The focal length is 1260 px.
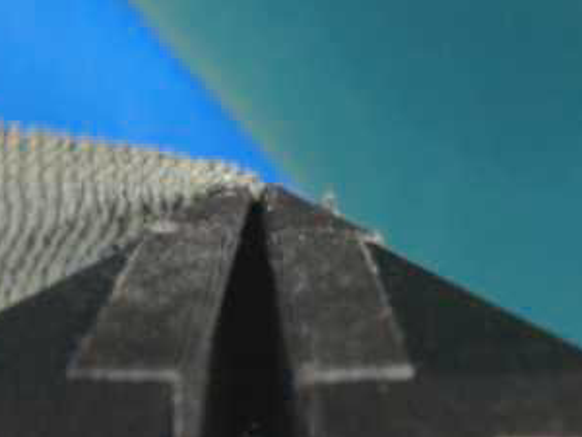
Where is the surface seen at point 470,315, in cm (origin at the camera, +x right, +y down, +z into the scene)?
(1.5, 0.8, 10.3)

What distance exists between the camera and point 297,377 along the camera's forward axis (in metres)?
0.096

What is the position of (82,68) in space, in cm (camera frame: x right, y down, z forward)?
(-7.4, -5.3, 44.6)

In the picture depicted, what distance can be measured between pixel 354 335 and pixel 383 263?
0.020 metres

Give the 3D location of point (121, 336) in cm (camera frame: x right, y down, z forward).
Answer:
(-1.3, 0.9, 9.9)

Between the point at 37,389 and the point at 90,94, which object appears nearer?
the point at 37,389

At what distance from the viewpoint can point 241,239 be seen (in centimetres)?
13.4

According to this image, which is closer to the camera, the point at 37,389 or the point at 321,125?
the point at 37,389

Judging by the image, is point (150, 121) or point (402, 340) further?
point (150, 121)

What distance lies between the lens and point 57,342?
97 mm

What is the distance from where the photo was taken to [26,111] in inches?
17.05

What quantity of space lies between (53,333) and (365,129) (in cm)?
31.6

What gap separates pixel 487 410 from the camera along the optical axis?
3.30 inches

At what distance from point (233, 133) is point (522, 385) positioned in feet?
1.197

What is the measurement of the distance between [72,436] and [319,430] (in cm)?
1.7

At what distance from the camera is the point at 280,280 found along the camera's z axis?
0.118m

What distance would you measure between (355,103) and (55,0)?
0.126m

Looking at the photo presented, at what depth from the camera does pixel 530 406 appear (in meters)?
0.084

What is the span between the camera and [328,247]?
0.123 m

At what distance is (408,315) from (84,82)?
0.355 metres

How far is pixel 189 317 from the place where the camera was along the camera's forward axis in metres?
0.105
